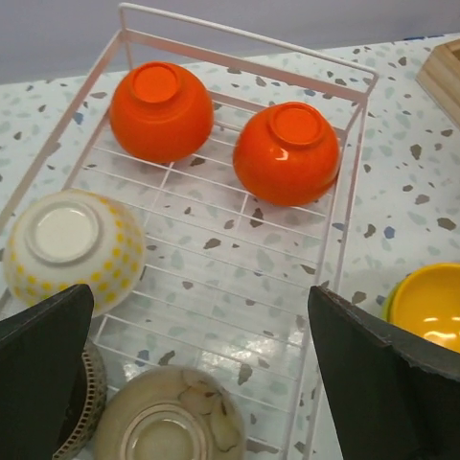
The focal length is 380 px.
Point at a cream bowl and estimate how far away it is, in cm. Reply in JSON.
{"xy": [76, 237], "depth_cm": 28.2}
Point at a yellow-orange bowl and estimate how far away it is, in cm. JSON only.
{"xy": [455, 306], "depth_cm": 33.4}
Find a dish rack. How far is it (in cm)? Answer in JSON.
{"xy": [217, 306], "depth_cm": 37.0}
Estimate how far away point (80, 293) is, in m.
0.135
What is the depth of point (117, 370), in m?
0.339
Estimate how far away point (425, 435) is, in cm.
6.7
